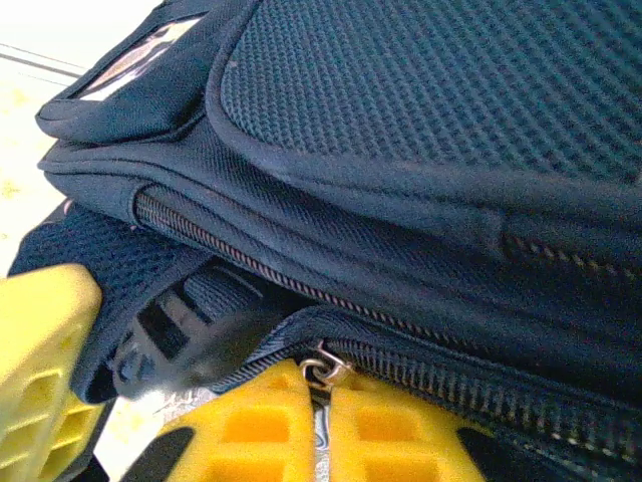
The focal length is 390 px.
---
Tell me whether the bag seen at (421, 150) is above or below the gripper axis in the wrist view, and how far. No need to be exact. 6 cm up.
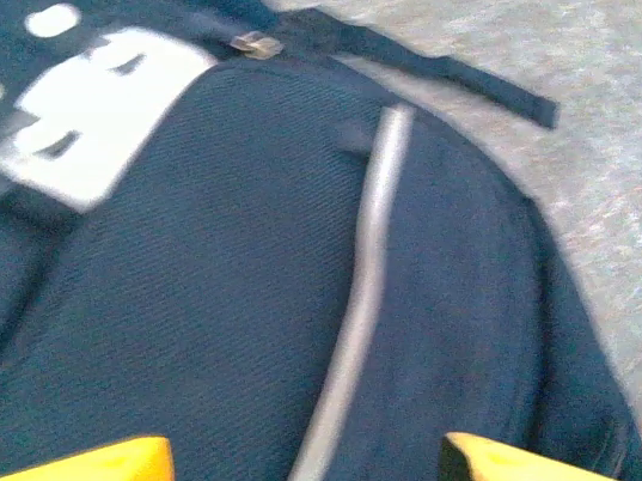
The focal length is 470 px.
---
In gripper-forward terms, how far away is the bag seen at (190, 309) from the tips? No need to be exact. 9 cm ahead.
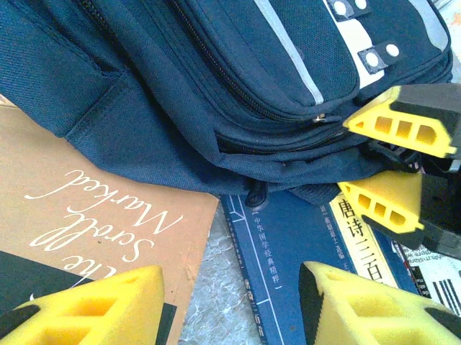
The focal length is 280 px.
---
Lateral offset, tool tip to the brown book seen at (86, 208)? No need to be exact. Best guess: 7 cm left.
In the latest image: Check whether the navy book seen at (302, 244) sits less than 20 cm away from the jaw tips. Yes.
